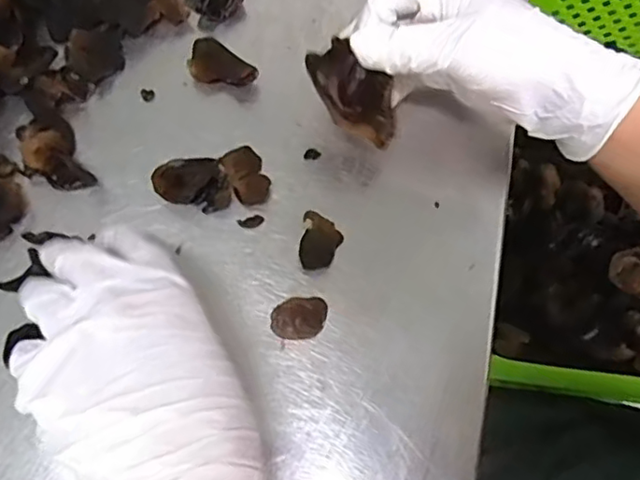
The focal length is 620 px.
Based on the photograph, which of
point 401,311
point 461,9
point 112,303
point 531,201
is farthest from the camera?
point 531,201

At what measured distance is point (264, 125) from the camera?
0.397 meters

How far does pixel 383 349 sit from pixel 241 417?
136 mm

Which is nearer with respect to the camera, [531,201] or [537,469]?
[537,469]

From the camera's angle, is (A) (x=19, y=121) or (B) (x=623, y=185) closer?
(B) (x=623, y=185)

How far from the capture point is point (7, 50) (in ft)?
1.229

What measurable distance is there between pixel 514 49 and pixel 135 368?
240 millimetres

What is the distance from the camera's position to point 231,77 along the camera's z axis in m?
0.396

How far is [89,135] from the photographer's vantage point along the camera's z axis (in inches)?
15.63

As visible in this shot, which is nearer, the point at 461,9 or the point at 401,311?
the point at 461,9

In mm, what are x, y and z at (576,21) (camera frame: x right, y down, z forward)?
(262, -224, 637)

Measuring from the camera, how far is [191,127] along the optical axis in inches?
15.52

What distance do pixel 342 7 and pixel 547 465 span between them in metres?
0.321

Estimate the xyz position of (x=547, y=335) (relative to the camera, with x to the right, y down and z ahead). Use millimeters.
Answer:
(195, 82, 534)

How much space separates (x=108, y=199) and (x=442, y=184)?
206mm

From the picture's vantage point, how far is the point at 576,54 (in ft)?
1.068

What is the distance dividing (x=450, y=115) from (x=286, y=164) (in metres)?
0.112

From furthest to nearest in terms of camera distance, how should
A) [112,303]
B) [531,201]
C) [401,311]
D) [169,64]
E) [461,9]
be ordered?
[531,201] → [169,64] → [401,311] → [461,9] → [112,303]

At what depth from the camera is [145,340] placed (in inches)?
9.61

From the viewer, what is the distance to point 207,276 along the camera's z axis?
36.2 cm

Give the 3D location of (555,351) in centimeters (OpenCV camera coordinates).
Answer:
(20.2, 9.6, 53.2)

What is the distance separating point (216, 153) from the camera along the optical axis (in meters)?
0.383

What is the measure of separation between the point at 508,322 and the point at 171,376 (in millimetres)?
380
